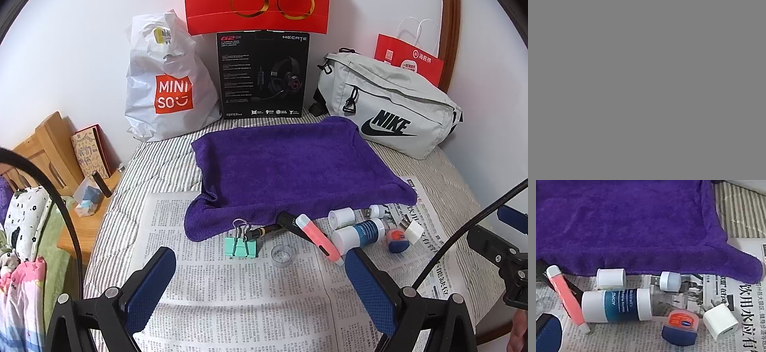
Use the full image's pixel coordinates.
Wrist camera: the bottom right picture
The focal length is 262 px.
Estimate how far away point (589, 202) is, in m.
0.43
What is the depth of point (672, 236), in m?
0.37
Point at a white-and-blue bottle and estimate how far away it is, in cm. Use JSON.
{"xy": [617, 306], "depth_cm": 26.1}
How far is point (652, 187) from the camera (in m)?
0.45
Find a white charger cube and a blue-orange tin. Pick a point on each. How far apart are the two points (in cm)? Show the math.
White charger cube: pixel (720, 321), depth ≈ 25.6 cm
Blue-orange tin: pixel (680, 327), depth ≈ 25.8 cm
Gap across the image ≈ 4.2 cm
Depth gap = 25.8 − 25.6 = 0.2 cm
Straight-line distance = √(gap across the image² + depth gap²) = √(4.2² + 0.2²) = 4.2 cm
